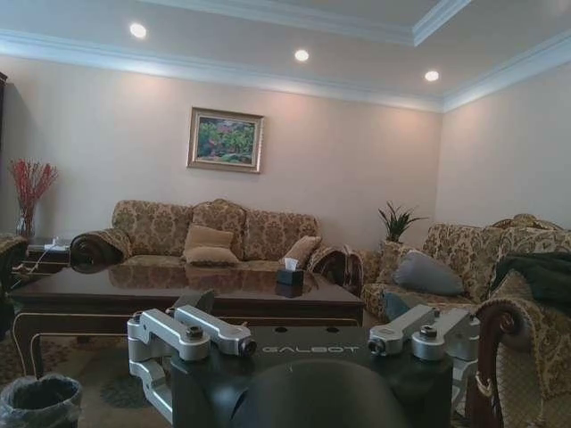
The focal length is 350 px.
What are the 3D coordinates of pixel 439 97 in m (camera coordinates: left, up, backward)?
(-1.959, 1.466, -4.294)

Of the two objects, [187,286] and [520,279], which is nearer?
[520,279]

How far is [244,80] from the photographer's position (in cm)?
387.3

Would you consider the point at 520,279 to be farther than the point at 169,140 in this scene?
No

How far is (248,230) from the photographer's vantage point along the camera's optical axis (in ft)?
11.787

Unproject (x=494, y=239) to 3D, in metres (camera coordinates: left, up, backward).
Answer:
(-1.445, -0.159, -2.343)

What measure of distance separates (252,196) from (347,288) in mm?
1501

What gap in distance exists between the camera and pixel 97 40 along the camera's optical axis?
3.484 metres

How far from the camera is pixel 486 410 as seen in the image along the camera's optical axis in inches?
58.32

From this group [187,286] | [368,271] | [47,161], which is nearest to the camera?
[187,286]

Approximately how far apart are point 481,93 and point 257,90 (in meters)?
2.402

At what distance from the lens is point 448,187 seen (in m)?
4.117

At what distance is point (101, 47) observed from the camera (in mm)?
3576

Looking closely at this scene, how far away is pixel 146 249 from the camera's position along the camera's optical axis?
335.3 cm

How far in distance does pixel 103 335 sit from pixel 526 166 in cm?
350.3

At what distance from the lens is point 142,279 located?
78.08 inches

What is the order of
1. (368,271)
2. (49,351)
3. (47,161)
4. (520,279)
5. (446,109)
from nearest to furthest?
(520,279) < (49,351) < (368,271) < (47,161) < (446,109)

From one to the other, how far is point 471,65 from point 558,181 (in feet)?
4.691

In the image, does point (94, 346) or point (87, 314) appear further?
point (94, 346)

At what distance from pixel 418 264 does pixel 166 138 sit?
280.5cm

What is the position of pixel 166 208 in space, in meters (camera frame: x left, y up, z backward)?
(1.142, 0.078, -3.479)

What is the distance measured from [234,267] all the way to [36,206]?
2190mm

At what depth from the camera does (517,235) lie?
2.152m
